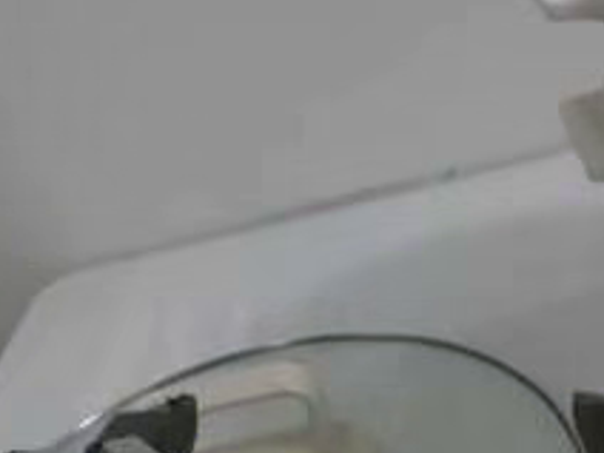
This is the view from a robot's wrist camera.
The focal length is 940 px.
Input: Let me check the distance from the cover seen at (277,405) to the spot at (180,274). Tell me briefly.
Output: Looks like 296 mm.
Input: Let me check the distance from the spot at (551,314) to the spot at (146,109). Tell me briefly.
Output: Looks like 337 mm.
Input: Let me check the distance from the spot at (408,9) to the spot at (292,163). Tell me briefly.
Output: Looks like 142 mm.
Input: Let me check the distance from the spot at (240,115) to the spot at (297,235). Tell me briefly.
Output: Looks like 98 mm.
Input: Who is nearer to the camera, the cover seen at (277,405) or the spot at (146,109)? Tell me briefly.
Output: Looks like the cover seen at (277,405).
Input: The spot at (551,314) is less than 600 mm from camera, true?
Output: yes
